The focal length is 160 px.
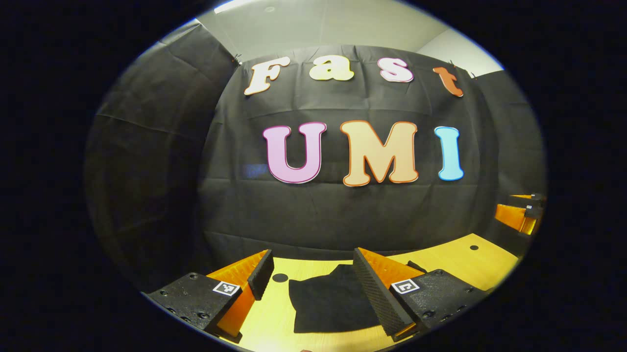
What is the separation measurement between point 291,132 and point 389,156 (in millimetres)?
430

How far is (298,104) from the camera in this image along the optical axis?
0.649m

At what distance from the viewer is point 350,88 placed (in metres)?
0.593

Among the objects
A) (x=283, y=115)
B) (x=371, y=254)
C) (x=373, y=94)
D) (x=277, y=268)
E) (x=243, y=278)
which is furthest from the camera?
(x=283, y=115)

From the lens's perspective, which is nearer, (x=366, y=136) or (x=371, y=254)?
(x=371, y=254)

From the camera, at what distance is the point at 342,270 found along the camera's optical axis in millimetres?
408

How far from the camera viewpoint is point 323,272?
428mm

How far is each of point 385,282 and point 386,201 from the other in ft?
1.793

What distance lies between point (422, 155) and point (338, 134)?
37.3 centimetres

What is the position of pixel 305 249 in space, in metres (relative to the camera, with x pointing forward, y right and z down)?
(0.630, -0.033, 0.368)

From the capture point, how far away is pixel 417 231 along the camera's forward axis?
1.684 ft

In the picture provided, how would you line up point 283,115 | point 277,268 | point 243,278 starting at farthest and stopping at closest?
point 283,115, point 277,268, point 243,278

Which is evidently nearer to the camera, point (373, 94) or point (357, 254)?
point (357, 254)

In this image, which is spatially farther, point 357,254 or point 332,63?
point 332,63

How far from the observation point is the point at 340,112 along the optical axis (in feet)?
1.976

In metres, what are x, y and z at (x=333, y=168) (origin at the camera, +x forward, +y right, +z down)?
(0.606, 0.079, -0.040)

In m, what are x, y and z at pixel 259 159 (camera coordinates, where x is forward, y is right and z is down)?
(0.679, -0.245, -0.098)

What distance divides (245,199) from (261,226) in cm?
16.7

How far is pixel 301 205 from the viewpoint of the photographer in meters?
0.633

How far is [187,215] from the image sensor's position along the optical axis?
0.537 metres

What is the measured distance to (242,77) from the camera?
739mm

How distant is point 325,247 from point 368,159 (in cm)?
45.4

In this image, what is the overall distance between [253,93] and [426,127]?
916 mm
